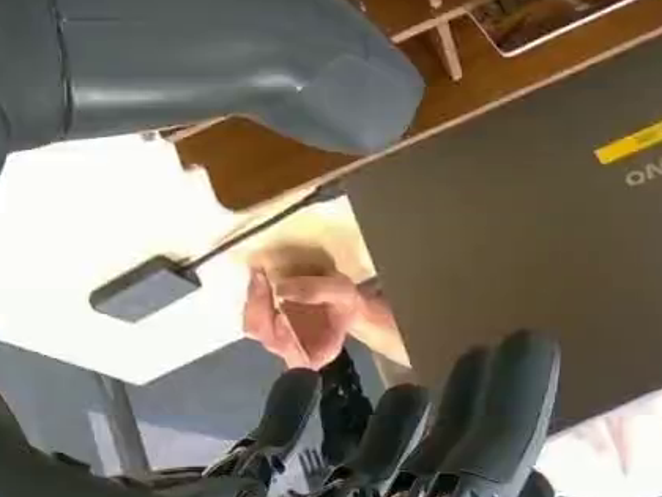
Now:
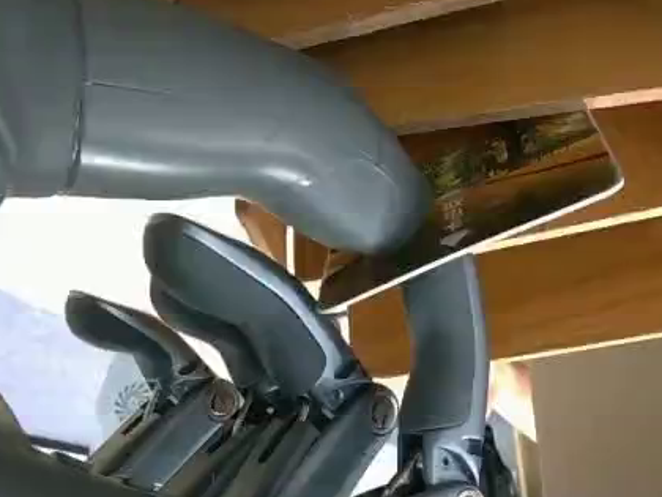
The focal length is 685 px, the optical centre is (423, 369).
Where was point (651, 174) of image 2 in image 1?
[392, 14]
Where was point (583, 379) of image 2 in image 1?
[411, 242]
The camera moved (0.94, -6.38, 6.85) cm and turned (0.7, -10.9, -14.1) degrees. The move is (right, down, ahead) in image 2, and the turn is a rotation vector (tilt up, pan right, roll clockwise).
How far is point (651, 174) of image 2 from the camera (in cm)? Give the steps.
Match in image 1: (392, 14)
Lens distortion: small
Without the rotation = (392, 14) rotated by (-0.7, 10.9, 14.1) degrees = (610, 36)
Disparity in y = 36 - 174 = -138 px
Pixels from centre = 36 - 369 = -333 px
Depth = (focal length * move down - pixels from centre * move ahead) / disparity = (685 * (-6.38) - (-333) * 6.85) / (-138) = (-4370.3 - (-2281.05)) / (-138) = -2089.25 / (-138) = 15.1 cm
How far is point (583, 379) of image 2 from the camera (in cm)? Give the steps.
Match in image 1: (411, 242)
Lens distortion: small
Without the rotation = (411, 242) rotated by (-0.7, 10.9, 14.1) degrees = (572, 265)
Disparity in y = 265 - 379 = -114 px
Pixels from centre = 265 - 369 = -104 px
Depth = (focal length * move down - pixels from centre * move ahead) / disparity = (685 * (-6.38) - (-104) * 6.85) / (-114) = (-4370.3 - (-712.4)) / (-114) = -3657.9 / (-114) = 32.1 cm
